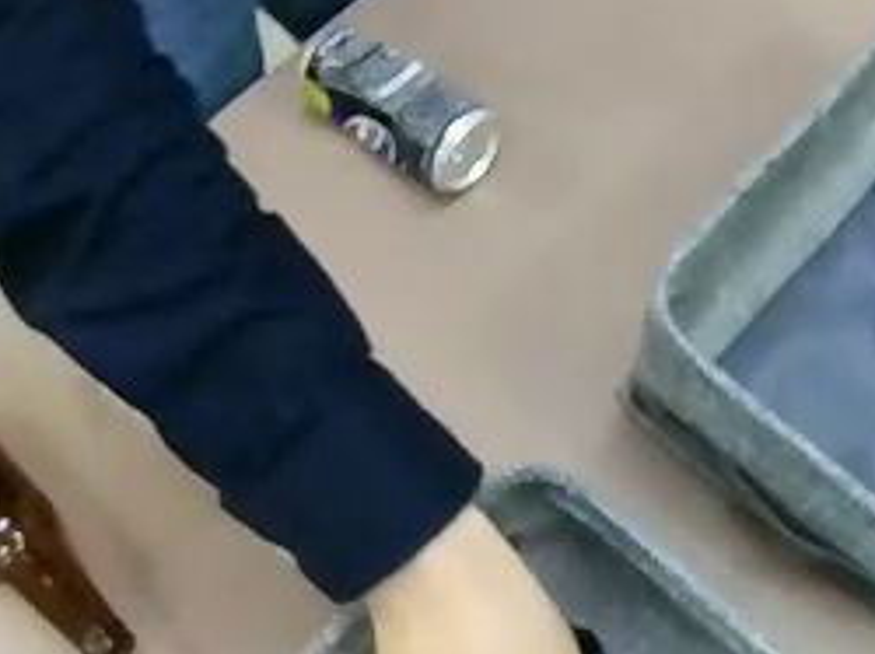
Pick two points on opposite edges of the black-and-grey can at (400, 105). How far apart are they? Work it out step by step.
Real span ~ 5.3 cm
Endpoints: (371, 148), (425, 71)
Apparent span = sqrt((425 - 371)**2 + (148 - 71)**2) = 94 px
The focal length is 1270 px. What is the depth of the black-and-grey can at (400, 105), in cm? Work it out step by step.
Depth = focal length * real span / apparent span = 1270 * 5.3 / 94 = 71.6 cm
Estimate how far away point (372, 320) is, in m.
0.68
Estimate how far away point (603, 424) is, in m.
0.65
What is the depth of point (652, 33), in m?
0.73
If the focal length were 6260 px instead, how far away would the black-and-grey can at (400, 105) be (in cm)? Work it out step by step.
Depth = focal length * real span / apparent span = 6260 * 5.3 / 94 = 353.0 cm
